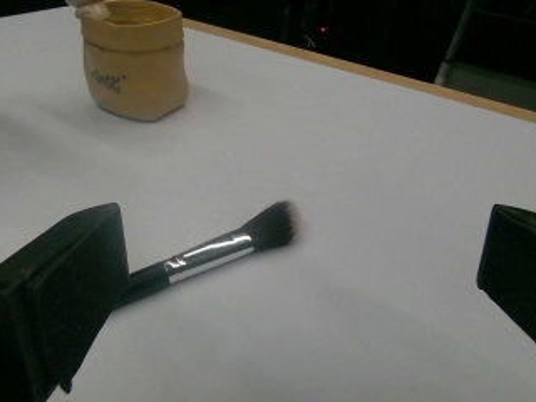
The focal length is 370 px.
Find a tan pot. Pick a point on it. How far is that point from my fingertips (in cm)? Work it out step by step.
Where the fingertips would meet: at (297, 222), depth ≈ 11.2 cm
Tan pot: at (134, 71), depth ≈ 27.4 cm
Forward = object depth − fingertip depth = 27.4 − 11.2 = 16.2 cm
Right of the fingertips ≈ -11.0 cm
Down from the fingertips ≈ -10.4 cm
Total distance = √(forward² + right² + down²) = √(16.2² + (-11.0)² + (-10.4)²) = 22.2 cm
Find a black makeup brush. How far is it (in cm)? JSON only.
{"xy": [268, 231], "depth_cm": 19.4}
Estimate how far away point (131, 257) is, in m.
0.190
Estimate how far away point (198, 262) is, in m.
0.179
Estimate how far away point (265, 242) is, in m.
0.193
